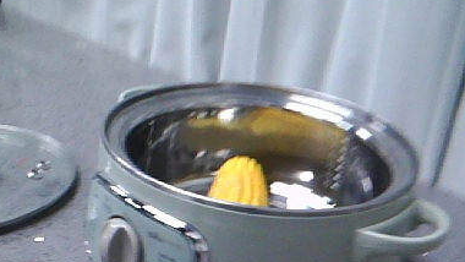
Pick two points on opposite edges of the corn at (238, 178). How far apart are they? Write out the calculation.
Real size ≈ 4.4 cm
Endpoints: (216, 174), (265, 183)
Size in the image = √((265 - 216)² + (183 - 174)²) = 50 px
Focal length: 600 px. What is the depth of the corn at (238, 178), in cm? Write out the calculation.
Distance = focal length · real size / size in the image = 600 · 4.4 / 50 = 52.8 cm
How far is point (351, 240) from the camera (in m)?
0.372
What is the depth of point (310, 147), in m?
0.548
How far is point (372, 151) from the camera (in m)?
0.496
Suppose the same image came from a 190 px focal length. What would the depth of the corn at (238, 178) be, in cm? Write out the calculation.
Distance = focal length · real size / size in the image = 190 · 4.4 / 50 = 16.7 cm
